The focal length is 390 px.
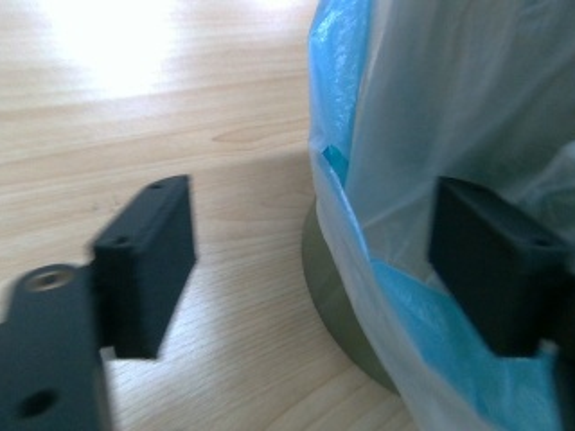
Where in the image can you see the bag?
[486,135]

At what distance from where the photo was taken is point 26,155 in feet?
0.68

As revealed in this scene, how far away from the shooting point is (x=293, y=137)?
276 mm

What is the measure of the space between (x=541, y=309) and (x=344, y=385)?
0.14 meters

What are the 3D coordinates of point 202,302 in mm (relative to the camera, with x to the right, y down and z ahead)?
(-42, 43, 195)

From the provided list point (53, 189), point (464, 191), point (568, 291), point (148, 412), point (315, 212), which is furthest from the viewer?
point (315, 212)

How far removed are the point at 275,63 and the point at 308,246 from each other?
0.553ft

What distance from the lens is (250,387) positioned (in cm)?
18.1

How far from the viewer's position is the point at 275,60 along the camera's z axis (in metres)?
0.32

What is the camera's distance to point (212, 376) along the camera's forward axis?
0.18 m

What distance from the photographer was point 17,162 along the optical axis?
0.667 feet

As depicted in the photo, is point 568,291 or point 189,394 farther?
point 189,394

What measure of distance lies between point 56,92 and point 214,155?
101 millimetres

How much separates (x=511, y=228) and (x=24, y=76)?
0.884ft

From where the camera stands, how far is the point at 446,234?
101 mm

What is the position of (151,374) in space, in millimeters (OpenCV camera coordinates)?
(-60, 70, 171)

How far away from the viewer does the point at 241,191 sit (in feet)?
0.78

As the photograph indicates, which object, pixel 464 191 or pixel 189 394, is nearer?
pixel 464 191
